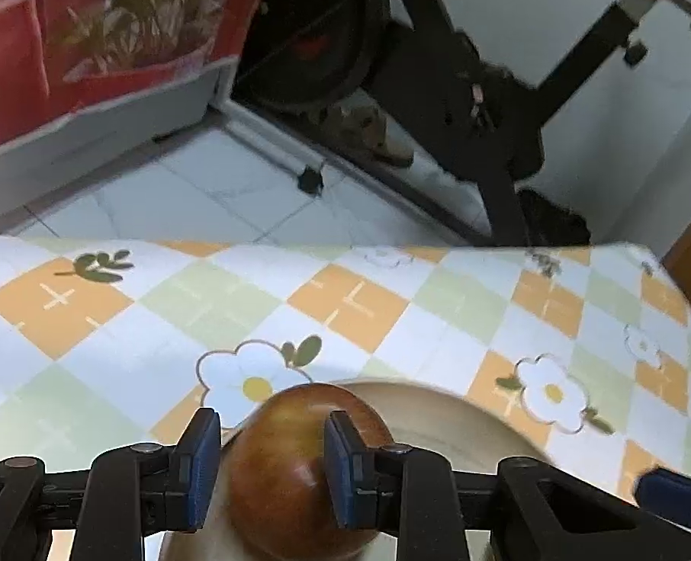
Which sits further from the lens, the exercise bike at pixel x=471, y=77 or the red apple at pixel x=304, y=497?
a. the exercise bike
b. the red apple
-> a
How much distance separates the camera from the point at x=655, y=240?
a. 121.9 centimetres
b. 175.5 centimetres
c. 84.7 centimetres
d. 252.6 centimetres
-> a
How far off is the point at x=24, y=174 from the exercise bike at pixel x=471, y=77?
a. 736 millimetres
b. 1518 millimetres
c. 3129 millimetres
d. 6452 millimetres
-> a
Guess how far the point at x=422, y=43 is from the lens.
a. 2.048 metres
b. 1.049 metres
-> b
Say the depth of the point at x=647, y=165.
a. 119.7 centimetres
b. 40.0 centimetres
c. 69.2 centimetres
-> a
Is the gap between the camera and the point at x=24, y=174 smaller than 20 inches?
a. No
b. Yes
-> a
